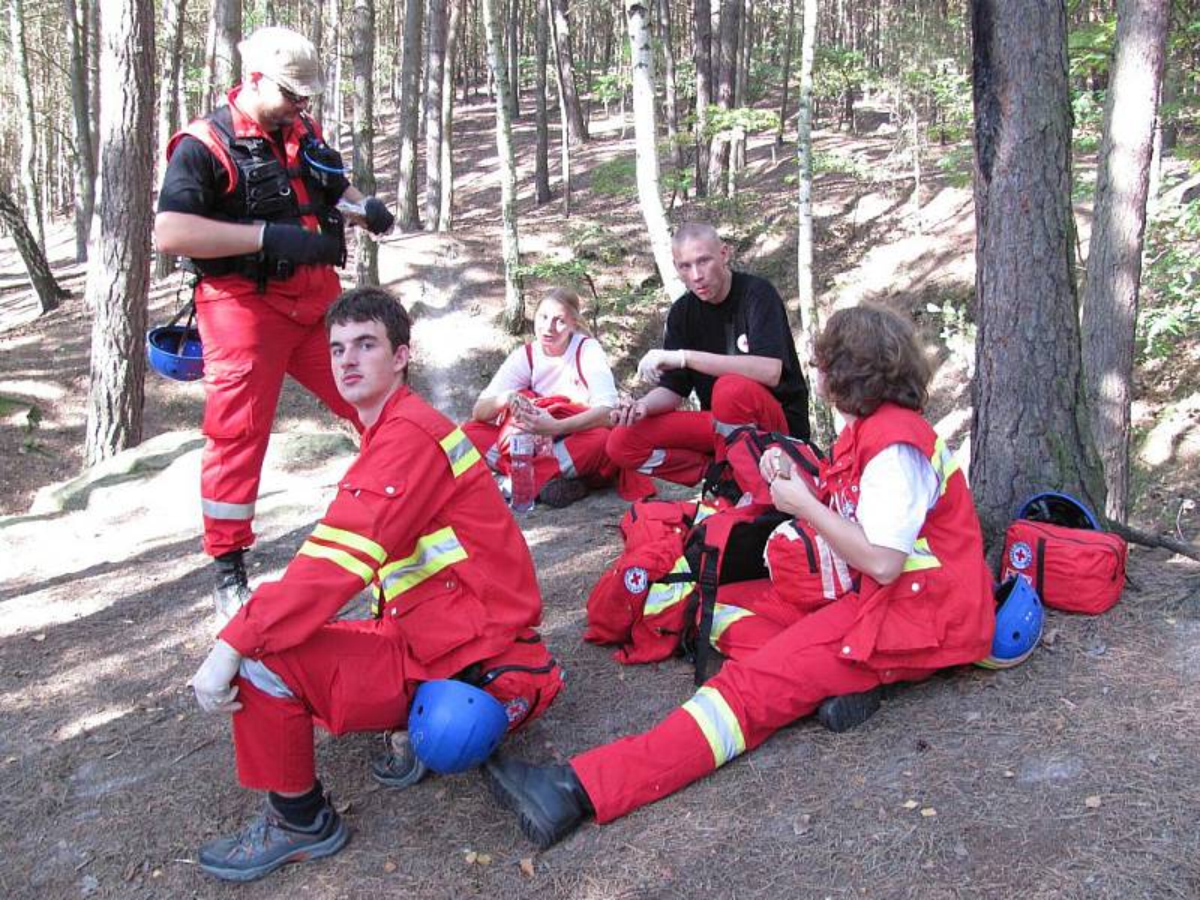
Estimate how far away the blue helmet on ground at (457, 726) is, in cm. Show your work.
Endpoints: (407, 727), (508, 726)
Physical size: about 28.1 cm
Apparent size = sqrt((508 - 407)^2 + (727 - 726)^2) = 101 px
Focal length: about 950 px
Distance from the camera = focal length * physical size / apparent size = 950 * 28.1 / 101 = 264.3 cm
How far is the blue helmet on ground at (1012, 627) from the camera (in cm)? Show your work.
Endpoints: (1023, 574), (1001, 669)
Physical size: about 32.2 cm
Apparent size = sqrt((1023 - 1001)^2 + (669 - 574)^2) = 98 px
Distance from the camera = focal length * physical size / apparent size = 950 * 32.2 / 98 = 312.1 cm
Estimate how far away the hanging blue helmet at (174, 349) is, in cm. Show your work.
Endpoints: (174, 324), (175, 380)
Physical size: about 25.8 cm
Apparent size = sqrt((175 - 174)^2 + (380 - 324)^2) = 56 px
Distance from the camera = focal length * physical size / apparent size = 950 * 25.8 / 56 = 437.7 cm
